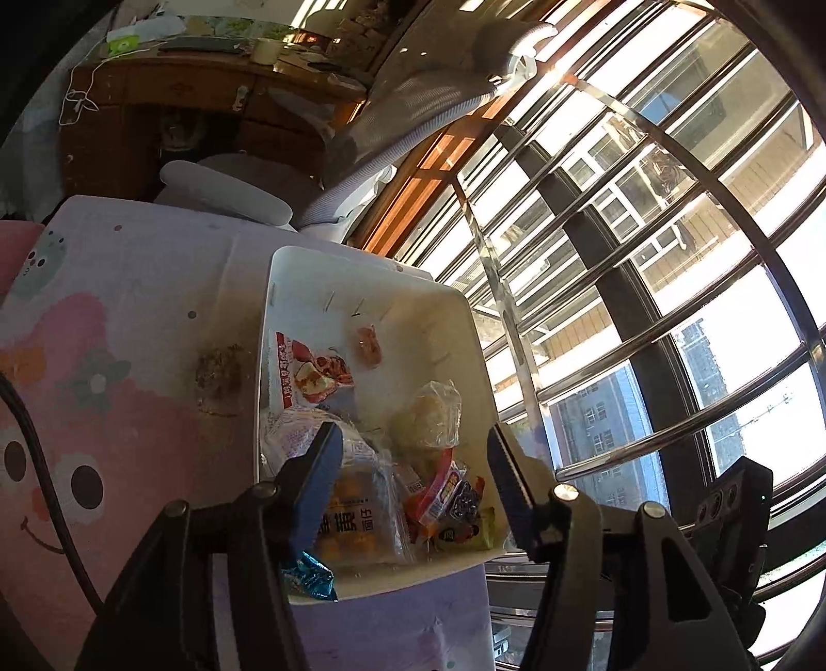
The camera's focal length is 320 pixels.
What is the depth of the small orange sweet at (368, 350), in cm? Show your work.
Physical span ≈ 5.2 cm
Opposite edges: (360, 327), (374, 367)
Span in the image = √((374 − 360)² + (367 − 327)²) = 42 px
Depth = focal length × physical span ÷ span in the image = 320 × 5.2 ÷ 42 = 39.6 cm
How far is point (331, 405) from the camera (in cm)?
27.7
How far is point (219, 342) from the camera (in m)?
0.295
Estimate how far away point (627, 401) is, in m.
0.322
